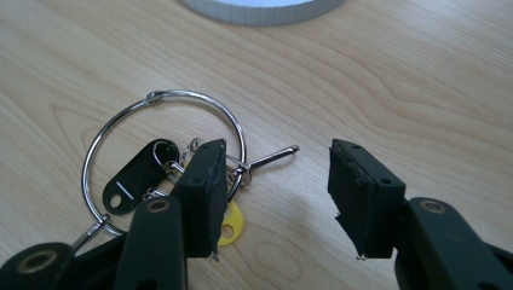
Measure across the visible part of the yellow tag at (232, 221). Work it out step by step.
Real size: about 1.9 cm
Edge pixels: (228, 244), (236, 205)
Size in pixels = sqrt((236 - 228)^2 + (244 - 205)^2) = 40 px
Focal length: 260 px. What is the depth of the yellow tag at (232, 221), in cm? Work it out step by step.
Depth = focal length * real size / size in pixels = 260 * 1.9 / 40 = 12.3 cm
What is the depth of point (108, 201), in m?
0.14
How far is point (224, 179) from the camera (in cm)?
9.6
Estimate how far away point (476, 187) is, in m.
0.14
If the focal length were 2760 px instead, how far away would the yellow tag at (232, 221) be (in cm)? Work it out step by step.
Depth = focal length * real size / size in pixels = 2760 * 1.9 / 40 = 131.1 cm
